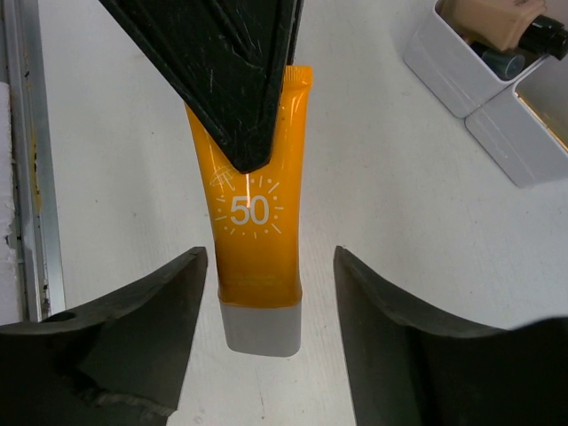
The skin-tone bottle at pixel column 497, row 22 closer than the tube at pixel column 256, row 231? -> no
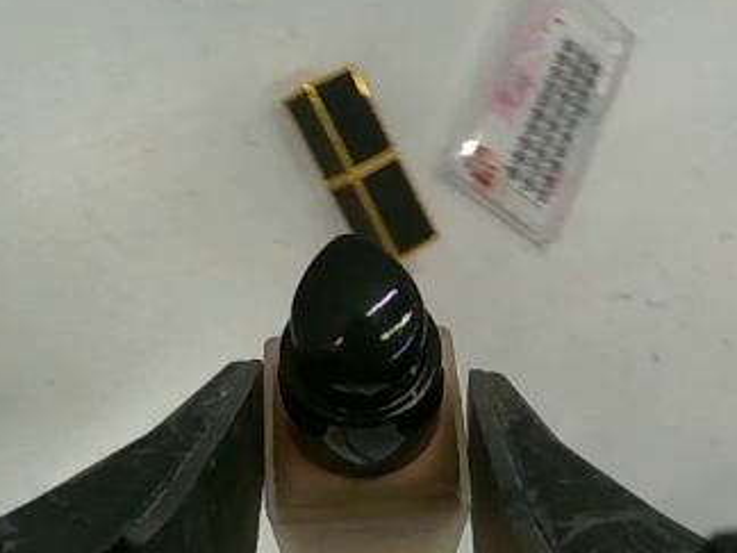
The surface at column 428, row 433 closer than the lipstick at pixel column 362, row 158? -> yes
